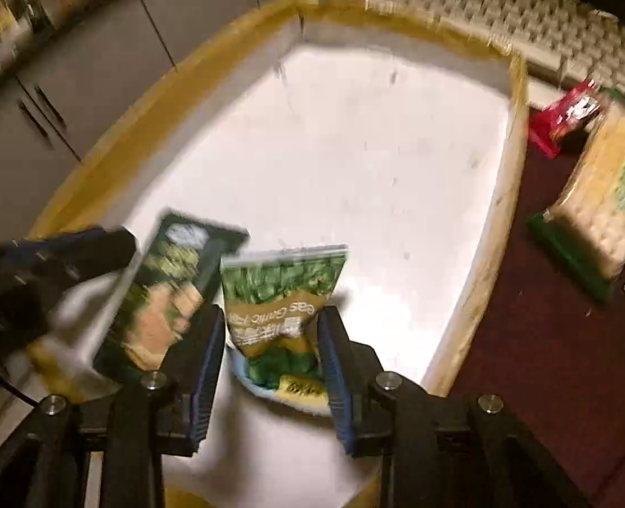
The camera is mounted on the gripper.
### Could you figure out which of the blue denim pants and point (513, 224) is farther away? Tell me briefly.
I can't find the blue denim pants in this picture.

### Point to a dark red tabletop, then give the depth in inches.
(555, 351), 5 inches

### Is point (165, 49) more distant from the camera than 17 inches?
yep

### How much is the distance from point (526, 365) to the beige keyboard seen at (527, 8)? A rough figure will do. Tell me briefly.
Somewhere around 10 inches.

